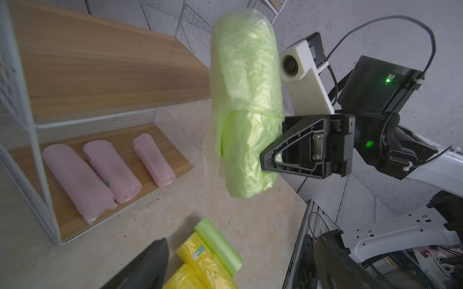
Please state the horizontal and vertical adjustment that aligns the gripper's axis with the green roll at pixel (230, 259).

For a straight-on approach to the green roll at pixel (230, 259), shift the end effector 14 mm left and 253 mm down.

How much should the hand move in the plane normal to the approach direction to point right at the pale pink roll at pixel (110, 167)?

To line the gripper up with the pale pink roll at pixel (110, 167) in its own frame, it should move 245 mm left and 76 mm down.

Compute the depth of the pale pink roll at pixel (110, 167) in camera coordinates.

The z-distance from the camera to the pale pink roll at pixel (110, 167) is 313 mm.

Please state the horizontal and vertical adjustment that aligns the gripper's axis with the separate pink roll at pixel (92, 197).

Aligning the claw with the separate pink roll at pixel (92, 197) in the gripper frame takes 240 mm left and 94 mm down.

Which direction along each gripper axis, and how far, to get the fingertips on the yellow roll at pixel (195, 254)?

Measured from the fingertips in the gripper's own frame, the yellow roll at pixel (195, 254) lies 80 mm left, 213 mm down and 132 mm forward.

